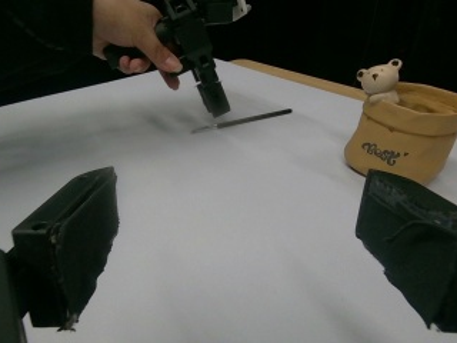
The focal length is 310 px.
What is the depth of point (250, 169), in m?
0.33
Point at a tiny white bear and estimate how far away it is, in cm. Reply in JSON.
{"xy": [377, 77], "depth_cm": 25.4}
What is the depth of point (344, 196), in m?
0.28
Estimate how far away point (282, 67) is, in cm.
166.5
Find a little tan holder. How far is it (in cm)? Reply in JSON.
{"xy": [402, 142], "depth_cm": 25.6}
